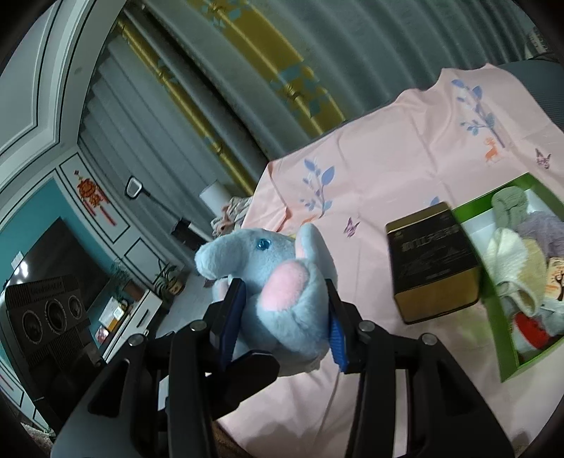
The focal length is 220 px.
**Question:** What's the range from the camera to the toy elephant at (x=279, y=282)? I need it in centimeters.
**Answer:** 9.4

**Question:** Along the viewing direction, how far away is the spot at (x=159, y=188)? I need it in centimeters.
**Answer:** 162.4

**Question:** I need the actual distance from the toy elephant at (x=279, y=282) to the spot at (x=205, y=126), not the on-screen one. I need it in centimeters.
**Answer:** 130.7

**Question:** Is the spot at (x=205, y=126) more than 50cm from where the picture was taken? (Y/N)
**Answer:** Y

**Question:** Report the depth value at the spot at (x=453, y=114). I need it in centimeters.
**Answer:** 38.8

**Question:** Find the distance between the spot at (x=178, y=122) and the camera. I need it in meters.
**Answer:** 1.199

